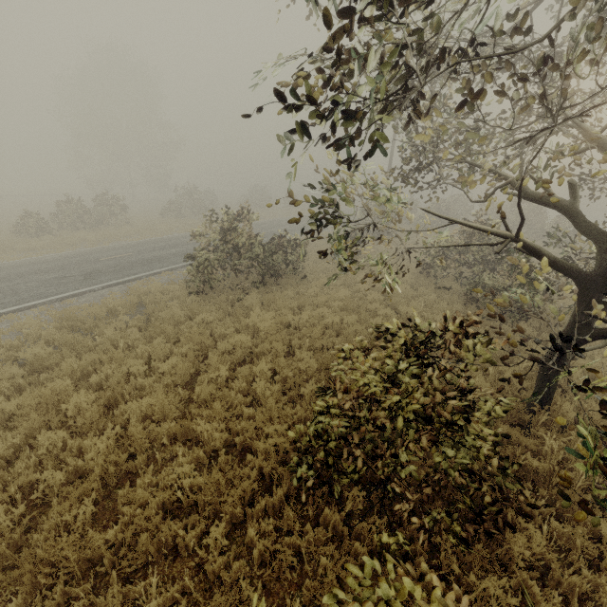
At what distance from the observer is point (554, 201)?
10.2ft

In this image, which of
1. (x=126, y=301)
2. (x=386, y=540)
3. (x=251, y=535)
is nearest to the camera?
(x=386, y=540)

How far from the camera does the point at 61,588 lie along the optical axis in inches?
142

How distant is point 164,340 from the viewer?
29.0 feet

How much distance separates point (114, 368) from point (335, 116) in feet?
24.8

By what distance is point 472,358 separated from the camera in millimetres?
3932

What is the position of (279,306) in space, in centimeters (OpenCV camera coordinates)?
(-89, 12, 1116)

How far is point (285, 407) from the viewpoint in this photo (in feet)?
20.6

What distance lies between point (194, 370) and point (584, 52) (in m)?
8.63

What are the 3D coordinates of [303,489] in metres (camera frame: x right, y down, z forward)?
(-0.01, 2.84, 4.62)

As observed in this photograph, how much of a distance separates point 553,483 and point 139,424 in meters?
7.27

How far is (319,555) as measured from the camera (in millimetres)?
4195

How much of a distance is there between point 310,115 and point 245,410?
18.1 feet

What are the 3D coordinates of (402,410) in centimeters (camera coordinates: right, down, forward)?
(104, 112, 320)

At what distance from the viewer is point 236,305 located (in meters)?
11.4

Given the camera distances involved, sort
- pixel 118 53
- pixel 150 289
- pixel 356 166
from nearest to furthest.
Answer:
pixel 356 166
pixel 150 289
pixel 118 53

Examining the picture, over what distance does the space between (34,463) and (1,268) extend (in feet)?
45.2

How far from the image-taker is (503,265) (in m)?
12.0

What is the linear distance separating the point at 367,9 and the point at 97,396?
310 inches

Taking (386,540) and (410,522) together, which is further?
(410,522)

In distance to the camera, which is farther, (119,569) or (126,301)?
(126,301)

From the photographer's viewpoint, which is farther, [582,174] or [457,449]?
[582,174]
